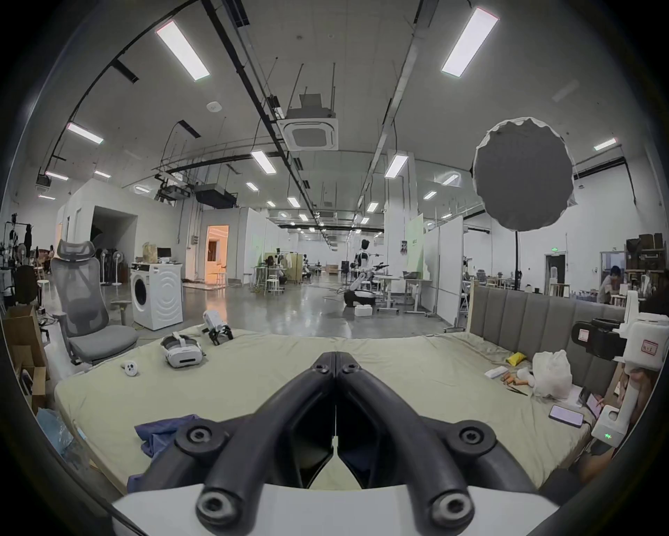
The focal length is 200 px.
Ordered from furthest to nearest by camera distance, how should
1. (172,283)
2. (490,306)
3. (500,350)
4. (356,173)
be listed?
(356,173) → (172,283) → (490,306) → (500,350)

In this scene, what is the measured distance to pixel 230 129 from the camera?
461.1 cm

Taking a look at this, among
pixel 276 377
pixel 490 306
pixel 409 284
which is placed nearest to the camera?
pixel 276 377

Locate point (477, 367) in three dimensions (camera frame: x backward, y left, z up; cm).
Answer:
(-70.9, -68.6, -47.7)

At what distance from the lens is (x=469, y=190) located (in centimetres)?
661.6

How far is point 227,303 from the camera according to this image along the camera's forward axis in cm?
408.9

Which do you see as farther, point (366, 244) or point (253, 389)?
point (366, 244)

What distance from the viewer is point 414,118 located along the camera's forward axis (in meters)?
4.147

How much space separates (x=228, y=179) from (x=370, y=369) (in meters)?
8.158

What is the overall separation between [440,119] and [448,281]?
4.449m

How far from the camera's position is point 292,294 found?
18.886 ft

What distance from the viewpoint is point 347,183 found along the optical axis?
25.755ft

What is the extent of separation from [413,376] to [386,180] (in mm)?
6847

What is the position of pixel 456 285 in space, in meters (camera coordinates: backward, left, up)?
(-2.729, -1.916, -0.264)

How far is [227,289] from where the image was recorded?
5638mm

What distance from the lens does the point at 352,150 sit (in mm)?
6126

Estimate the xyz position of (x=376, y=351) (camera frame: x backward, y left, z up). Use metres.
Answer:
(-1.002, -0.227, -0.455)

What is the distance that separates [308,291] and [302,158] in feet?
16.647

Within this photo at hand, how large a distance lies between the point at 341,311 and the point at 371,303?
0.682m

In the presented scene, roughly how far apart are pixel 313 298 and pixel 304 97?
212.49 inches

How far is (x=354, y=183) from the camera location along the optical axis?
778.8 cm

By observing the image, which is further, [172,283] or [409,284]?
[409,284]
